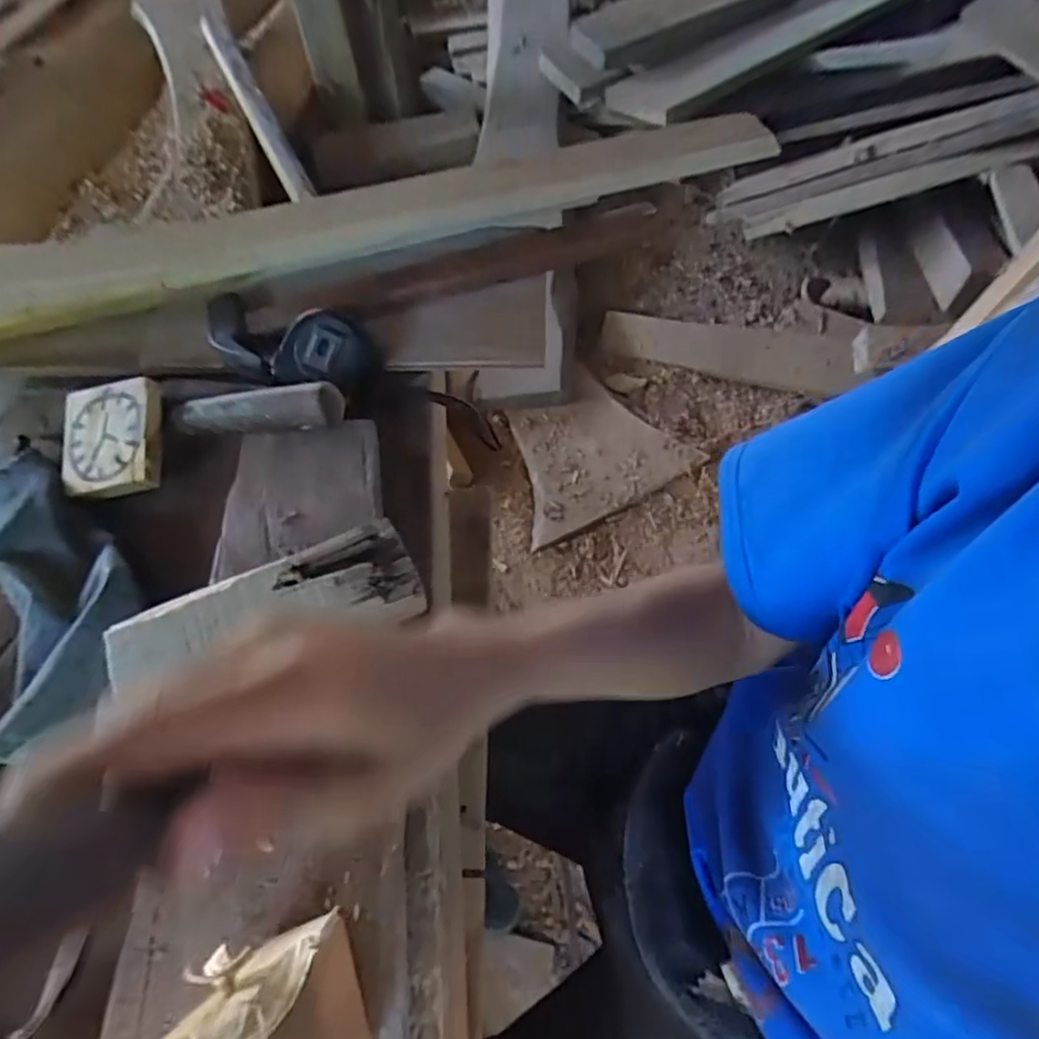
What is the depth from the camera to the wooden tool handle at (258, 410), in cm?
42.4
